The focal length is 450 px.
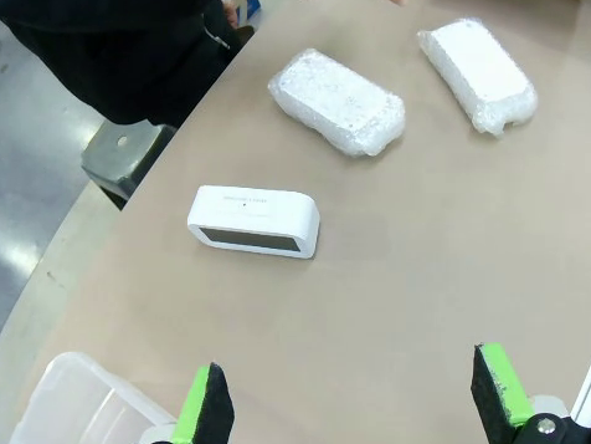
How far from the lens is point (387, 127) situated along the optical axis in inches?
19.65

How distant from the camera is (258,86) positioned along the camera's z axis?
61.7 cm

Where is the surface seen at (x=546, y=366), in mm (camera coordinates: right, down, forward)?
(258, 148, 396)

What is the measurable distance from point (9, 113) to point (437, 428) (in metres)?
2.656

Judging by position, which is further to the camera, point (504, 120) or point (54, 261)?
point (54, 261)

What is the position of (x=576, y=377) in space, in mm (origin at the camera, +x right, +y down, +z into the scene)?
(290, 160, 382)

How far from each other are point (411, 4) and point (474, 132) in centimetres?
25.5

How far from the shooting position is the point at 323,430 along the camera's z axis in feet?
1.390

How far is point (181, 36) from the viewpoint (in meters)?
0.658

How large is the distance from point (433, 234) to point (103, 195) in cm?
160.4

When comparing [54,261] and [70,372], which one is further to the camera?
[54,261]

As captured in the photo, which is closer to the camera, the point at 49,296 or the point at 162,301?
the point at 162,301

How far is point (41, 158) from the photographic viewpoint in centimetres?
194.9

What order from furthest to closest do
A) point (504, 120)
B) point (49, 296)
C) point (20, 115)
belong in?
1. point (20, 115)
2. point (49, 296)
3. point (504, 120)

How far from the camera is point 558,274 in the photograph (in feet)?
1.408

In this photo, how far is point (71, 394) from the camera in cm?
42.7

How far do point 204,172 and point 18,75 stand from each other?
8.237 ft

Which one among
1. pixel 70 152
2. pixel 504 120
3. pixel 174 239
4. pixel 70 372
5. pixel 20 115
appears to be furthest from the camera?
pixel 20 115

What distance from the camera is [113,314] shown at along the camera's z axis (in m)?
0.528

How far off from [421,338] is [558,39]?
0.481 m

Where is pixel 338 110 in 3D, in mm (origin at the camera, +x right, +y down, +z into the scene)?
(49, -130, 508)

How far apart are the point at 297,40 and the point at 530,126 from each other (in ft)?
1.169

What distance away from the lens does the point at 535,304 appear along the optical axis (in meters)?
0.424
